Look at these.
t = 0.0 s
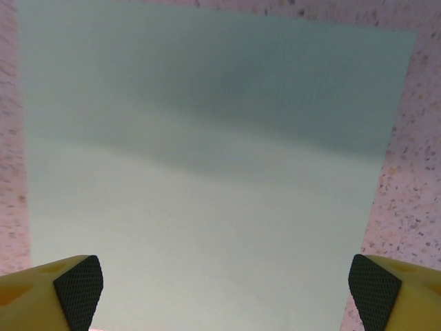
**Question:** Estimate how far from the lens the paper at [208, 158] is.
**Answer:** about 141 millimetres

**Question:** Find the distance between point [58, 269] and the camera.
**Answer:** about 78 millimetres

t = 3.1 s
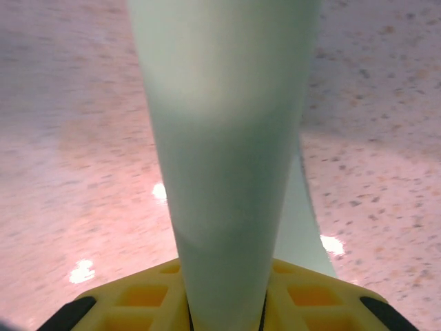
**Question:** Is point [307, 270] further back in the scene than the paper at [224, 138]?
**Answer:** yes

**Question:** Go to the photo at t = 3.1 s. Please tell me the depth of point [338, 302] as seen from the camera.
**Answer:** about 60 millimetres

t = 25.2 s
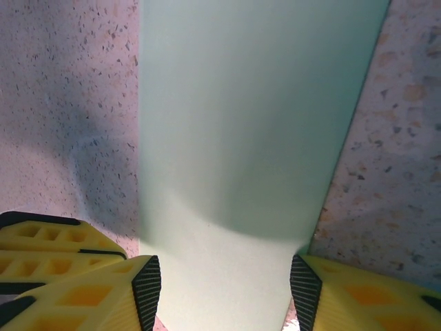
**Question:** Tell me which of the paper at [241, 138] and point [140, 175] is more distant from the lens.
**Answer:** point [140, 175]

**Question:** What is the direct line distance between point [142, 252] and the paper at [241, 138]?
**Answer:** about 109 millimetres

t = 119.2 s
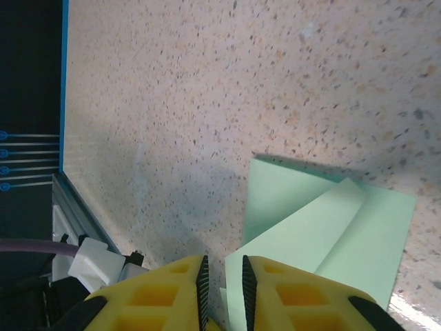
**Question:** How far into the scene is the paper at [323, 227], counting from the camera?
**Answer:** about 142 millimetres

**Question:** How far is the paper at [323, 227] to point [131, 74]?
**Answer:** about 259 millimetres

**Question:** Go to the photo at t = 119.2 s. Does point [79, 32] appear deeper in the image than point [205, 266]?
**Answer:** yes

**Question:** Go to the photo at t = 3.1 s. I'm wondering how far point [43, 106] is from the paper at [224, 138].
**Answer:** about 185 millimetres

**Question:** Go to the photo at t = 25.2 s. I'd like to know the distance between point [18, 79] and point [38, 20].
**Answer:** about 81 millimetres

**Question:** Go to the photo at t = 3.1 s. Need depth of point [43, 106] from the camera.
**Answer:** about 181 millimetres

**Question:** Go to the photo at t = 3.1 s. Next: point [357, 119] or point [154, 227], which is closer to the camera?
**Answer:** point [357, 119]

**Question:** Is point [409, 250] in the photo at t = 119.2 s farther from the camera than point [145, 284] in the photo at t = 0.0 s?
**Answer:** no

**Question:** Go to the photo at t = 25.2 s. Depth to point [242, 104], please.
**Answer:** about 93 millimetres

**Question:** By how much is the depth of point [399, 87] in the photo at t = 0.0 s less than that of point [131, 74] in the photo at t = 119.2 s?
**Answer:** 170 millimetres

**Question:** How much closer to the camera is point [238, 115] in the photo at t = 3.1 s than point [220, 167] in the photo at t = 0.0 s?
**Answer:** 98 millimetres

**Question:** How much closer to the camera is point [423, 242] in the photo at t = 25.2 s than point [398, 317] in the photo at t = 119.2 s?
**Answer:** 59 millimetres

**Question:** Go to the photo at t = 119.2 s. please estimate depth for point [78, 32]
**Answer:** about 415 millimetres

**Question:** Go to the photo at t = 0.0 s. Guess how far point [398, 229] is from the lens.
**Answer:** about 147 millimetres

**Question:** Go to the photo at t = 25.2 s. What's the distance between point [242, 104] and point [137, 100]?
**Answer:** about 62 millimetres

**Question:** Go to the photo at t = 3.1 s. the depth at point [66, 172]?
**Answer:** about 193 millimetres

